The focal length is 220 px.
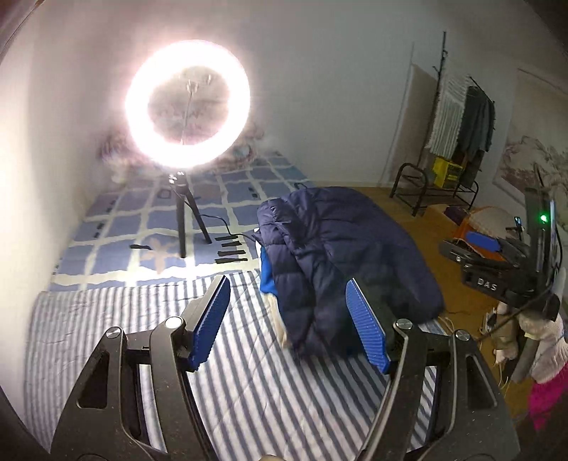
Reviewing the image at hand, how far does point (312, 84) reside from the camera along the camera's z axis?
1285 millimetres

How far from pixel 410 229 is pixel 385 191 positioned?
2.145 ft

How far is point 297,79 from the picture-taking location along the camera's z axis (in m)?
1.241

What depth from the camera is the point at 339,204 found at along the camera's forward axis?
1.353 ft

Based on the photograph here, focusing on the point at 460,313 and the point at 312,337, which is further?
the point at 460,313

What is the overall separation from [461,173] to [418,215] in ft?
2.855

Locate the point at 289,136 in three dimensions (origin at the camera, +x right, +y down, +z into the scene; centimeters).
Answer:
(4.2, -62.3, 145.2)

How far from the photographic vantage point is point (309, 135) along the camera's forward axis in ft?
4.907

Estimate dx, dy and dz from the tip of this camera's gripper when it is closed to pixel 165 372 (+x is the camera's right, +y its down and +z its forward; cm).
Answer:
(-3.8, 1.3, -8.0)

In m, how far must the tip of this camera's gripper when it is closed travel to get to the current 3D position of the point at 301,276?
0.186

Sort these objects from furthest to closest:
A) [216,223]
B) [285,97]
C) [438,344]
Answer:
[285,97] → [216,223] → [438,344]

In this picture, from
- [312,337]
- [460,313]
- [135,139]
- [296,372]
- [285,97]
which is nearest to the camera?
[312,337]

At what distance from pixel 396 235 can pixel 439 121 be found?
68.54 inches

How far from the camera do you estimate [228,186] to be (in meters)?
0.882

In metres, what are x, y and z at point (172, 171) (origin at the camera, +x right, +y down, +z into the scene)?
(-0.252, -0.120, 0.437)

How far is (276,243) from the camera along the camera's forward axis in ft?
1.141

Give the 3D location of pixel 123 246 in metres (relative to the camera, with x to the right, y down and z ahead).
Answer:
(-0.460, 0.062, 0.498)

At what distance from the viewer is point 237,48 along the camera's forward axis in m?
1.000

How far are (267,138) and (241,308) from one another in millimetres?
1251

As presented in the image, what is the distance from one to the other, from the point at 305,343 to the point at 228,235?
42.4 centimetres

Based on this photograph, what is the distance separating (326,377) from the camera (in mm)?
305

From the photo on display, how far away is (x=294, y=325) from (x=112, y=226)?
2.198 feet

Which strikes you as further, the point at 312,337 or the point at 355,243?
the point at 355,243

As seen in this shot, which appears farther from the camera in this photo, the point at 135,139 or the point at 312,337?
the point at 135,139

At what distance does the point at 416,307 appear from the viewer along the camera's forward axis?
0.918ft

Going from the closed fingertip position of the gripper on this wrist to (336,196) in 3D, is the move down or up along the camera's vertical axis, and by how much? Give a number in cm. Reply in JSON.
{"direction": "up", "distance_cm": 9.2}

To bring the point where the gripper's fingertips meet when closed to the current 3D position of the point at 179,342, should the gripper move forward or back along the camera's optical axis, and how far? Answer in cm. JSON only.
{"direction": "back", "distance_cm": 6.0}
